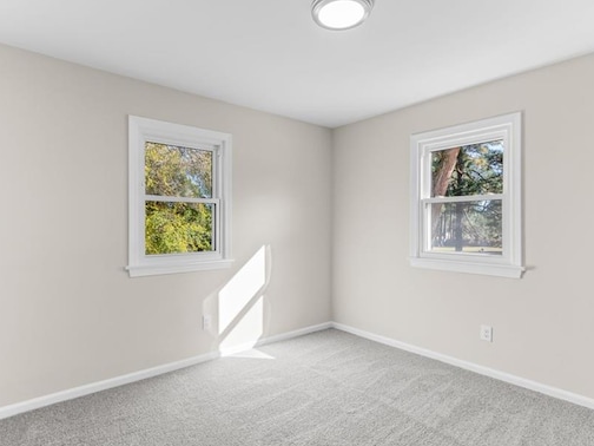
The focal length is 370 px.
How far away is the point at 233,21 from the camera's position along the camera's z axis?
2.16 metres

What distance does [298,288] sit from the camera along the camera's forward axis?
4206 mm

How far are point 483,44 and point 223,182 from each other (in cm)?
237

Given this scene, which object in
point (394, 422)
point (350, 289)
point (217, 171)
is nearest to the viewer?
point (394, 422)

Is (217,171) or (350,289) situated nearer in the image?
(217,171)

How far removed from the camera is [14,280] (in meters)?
2.44

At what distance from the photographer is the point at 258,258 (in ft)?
12.6

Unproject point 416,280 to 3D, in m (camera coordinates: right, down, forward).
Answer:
(1.16, 0.56, 3.65)

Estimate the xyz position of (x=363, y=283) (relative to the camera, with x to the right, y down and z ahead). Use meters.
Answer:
(0.74, 0.68, 4.17)

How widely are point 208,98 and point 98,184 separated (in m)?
1.27

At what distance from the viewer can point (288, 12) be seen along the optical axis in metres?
2.07

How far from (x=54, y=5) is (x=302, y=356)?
320 cm

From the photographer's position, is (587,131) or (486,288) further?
(486,288)

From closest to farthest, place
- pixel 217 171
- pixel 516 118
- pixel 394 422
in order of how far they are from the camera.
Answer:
pixel 394 422 → pixel 516 118 → pixel 217 171

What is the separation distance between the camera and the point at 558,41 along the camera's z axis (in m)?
2.40

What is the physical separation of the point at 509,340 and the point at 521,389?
1.17 ft

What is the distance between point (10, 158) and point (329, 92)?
8.13 ft

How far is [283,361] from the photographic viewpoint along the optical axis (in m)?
3.40

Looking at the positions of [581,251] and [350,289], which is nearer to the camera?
[581,251]

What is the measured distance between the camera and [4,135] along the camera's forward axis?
7.86ft

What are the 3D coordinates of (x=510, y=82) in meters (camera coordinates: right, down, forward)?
(1.69, -1.11, 2.95)

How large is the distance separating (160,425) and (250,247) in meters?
1.81

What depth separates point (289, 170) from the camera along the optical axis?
4082 millimetres
